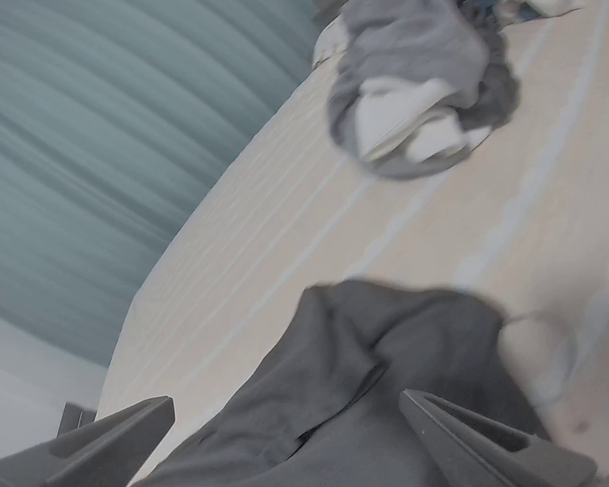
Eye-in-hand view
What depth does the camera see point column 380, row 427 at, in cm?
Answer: About 10.9 centimetres.
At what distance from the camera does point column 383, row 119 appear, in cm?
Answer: About 20.4 centimetres.
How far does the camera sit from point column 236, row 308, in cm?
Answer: About 31.3 centimetres.
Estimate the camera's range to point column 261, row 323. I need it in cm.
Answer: About 25.9 centimetres.
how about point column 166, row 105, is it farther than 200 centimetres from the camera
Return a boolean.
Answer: False
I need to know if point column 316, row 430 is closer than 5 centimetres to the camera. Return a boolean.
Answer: False
